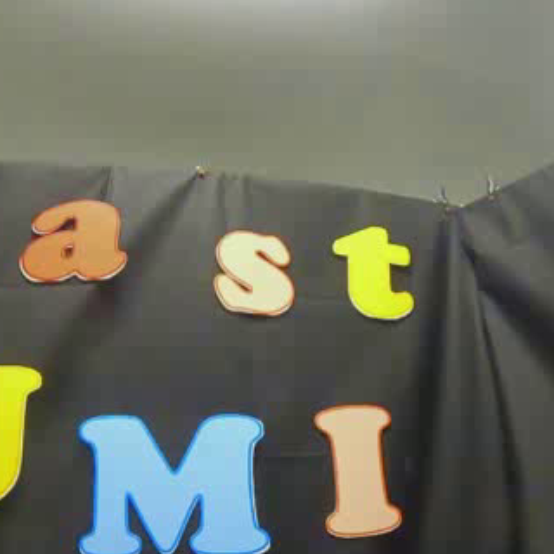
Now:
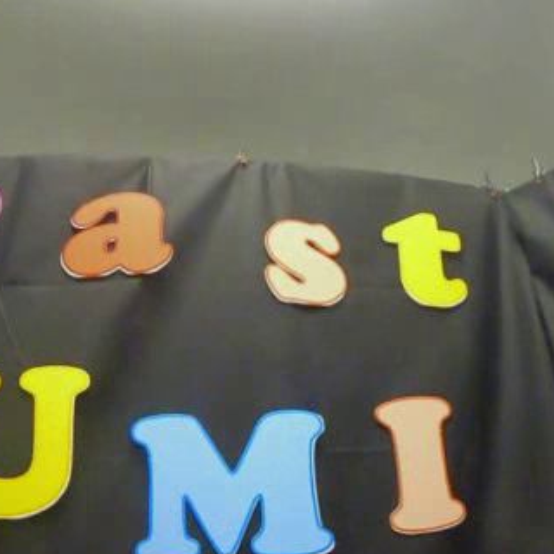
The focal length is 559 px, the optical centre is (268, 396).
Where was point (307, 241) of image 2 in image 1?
[257, 252]
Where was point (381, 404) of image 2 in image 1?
[322, 411]
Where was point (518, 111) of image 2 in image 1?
[484, 127]
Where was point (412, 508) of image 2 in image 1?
[348, 512]
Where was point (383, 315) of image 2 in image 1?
[328, 326]
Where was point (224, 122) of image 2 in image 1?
[193, 130]
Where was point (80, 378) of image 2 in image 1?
[33, 378]
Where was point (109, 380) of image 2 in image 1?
[61, 380]
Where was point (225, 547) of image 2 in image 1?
[165, 544]
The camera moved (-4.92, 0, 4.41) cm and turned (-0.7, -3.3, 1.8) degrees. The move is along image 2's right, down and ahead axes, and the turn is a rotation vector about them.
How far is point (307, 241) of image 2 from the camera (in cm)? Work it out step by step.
Same point in image 1: (257, 252)
Lens distortion: too large to triangulate
Estimated depth ≈ 115.0 cm
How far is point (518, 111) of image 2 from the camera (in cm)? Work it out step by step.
Same point in image 1: (484, 127)
Lens distortion: too large to triangulate
Estimated depth ≈ 166.8 cm
